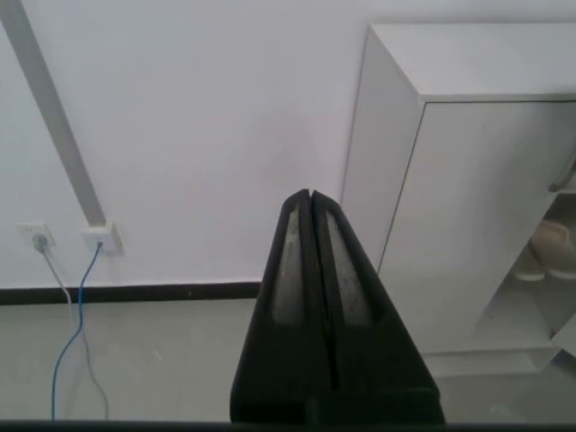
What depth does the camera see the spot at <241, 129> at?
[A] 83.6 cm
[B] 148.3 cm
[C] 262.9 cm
[A] 83.6 cm
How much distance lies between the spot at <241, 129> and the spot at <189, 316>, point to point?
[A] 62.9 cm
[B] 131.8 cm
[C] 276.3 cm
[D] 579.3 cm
[A] 62.9 cm
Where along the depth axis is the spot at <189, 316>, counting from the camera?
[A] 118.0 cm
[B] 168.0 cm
[A] 118.0 cm
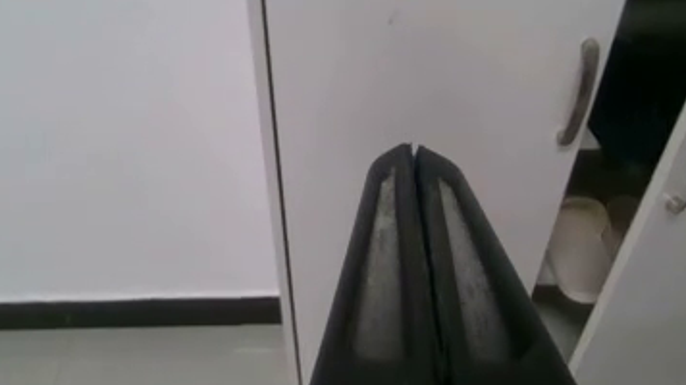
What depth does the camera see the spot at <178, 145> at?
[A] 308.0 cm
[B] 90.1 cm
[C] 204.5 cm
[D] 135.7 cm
[B] 90.1 cm
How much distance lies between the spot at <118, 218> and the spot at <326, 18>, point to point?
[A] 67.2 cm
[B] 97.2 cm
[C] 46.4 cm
[A] 67.2 cm
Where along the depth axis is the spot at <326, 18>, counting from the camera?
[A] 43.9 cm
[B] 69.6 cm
[A] 43.9 cm
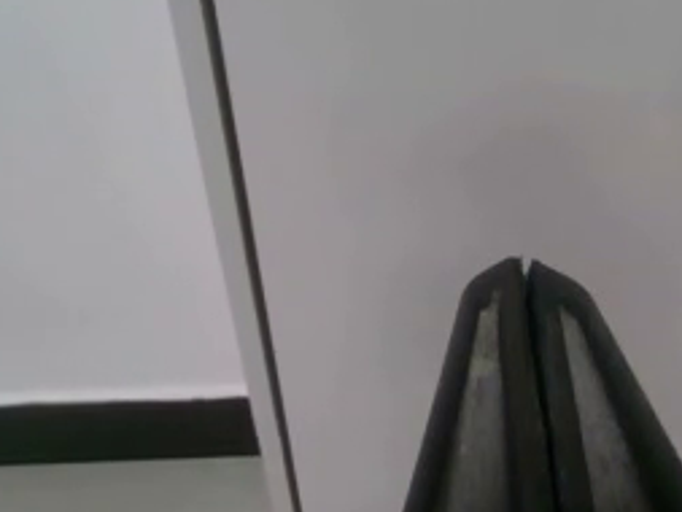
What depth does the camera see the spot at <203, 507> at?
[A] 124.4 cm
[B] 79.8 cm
[B] 79.8 cm
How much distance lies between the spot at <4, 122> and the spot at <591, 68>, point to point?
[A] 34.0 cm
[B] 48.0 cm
[B] 48.0 cm
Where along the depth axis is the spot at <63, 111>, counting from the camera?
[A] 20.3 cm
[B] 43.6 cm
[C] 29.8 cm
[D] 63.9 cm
[D] 63.9 cm
